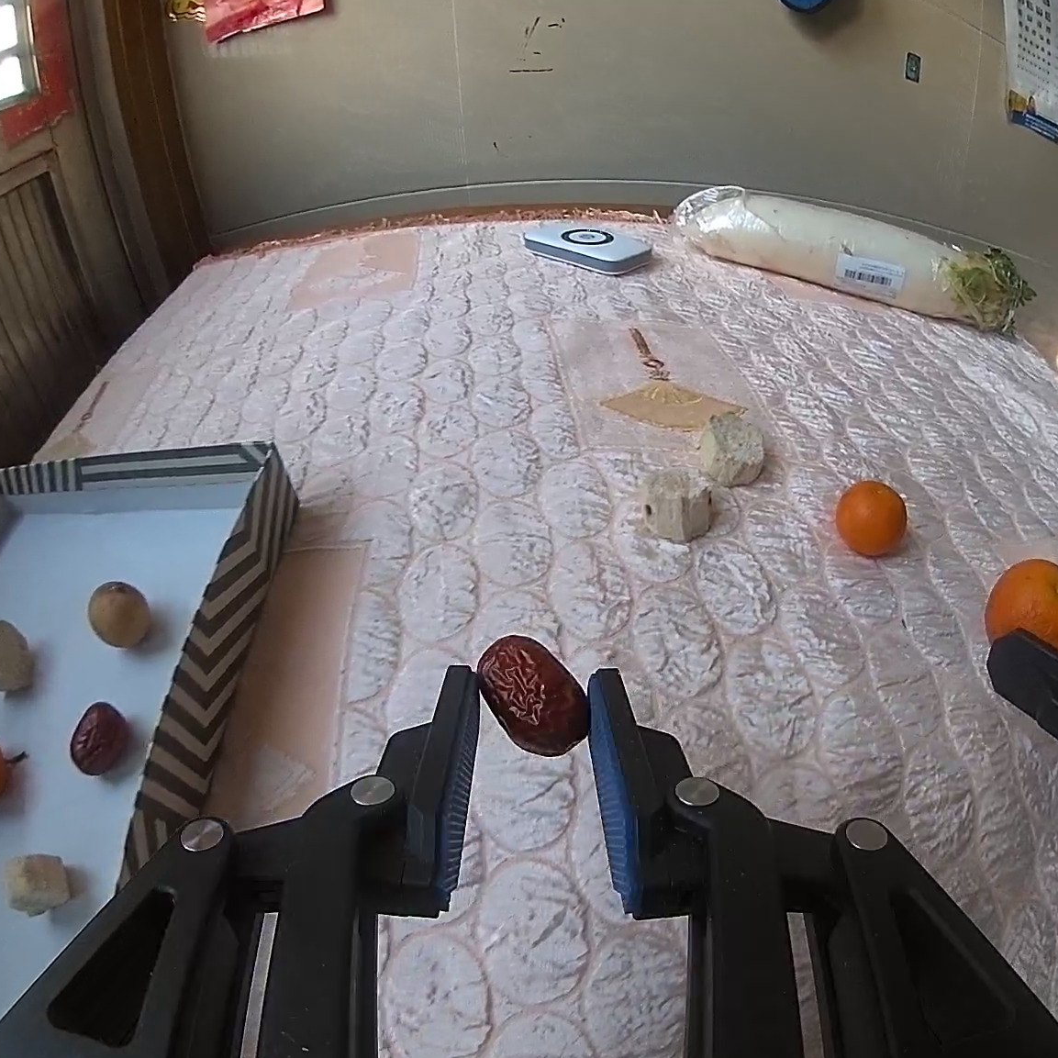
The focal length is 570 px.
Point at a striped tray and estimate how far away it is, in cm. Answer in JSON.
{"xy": [213, 655], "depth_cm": 16.1}
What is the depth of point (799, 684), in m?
0.174
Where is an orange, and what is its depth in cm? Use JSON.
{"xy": [870, 514], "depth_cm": 19.8}
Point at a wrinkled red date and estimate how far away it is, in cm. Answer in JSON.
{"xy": [529, 688], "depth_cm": 11.5}
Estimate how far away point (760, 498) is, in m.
0.234
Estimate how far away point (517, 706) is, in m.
0.114
